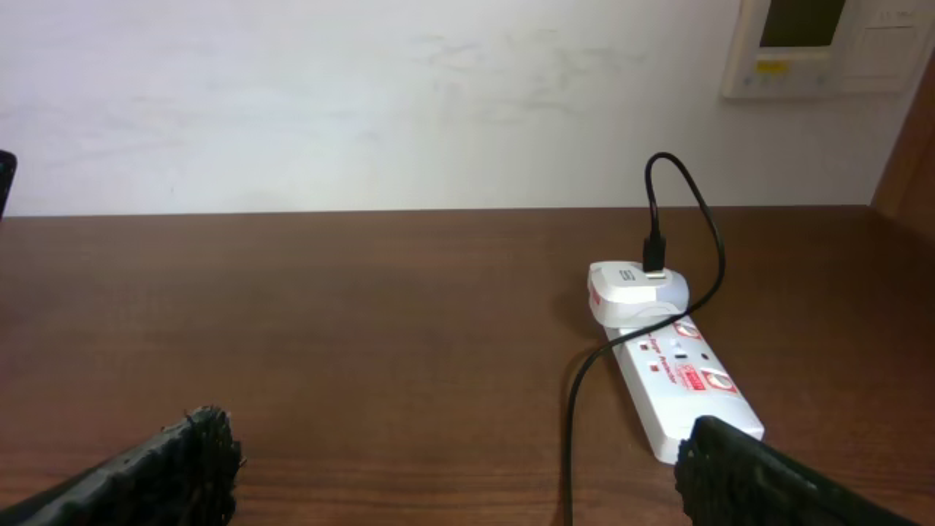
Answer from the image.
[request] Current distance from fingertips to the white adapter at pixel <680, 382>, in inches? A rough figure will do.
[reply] 10 in
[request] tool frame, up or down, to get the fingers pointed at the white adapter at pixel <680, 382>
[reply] down
